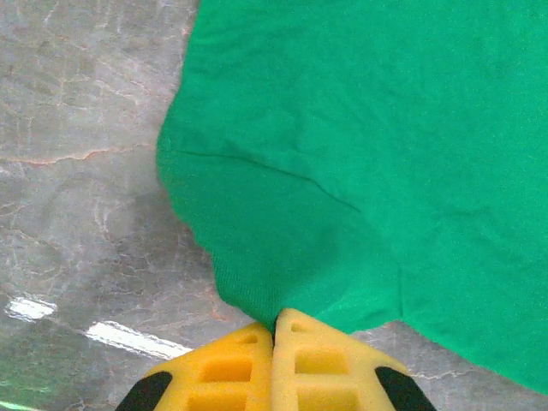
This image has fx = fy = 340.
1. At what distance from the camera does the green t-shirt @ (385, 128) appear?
about 10.6 in
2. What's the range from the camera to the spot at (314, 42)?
about 9.9 in
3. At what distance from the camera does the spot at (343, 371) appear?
about 2.7 in
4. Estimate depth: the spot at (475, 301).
about 11.5 in
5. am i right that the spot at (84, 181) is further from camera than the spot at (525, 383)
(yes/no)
no
